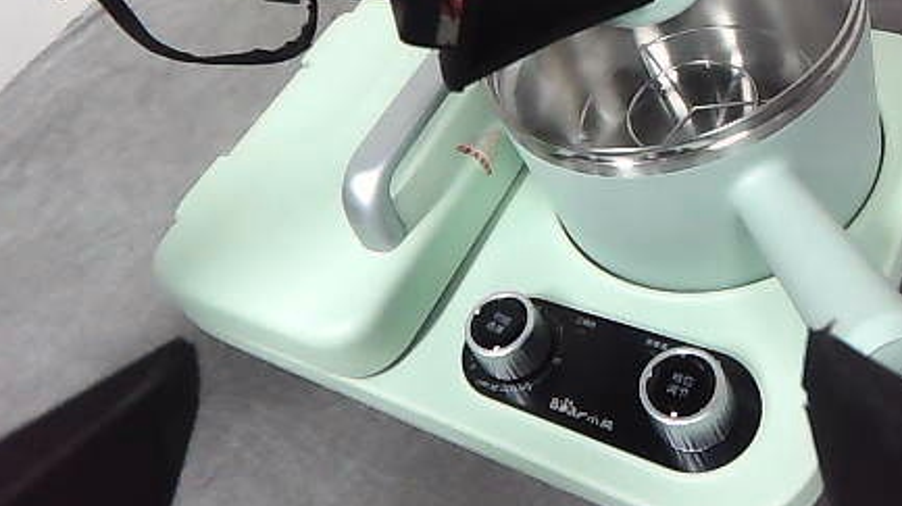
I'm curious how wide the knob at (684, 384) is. 32mm
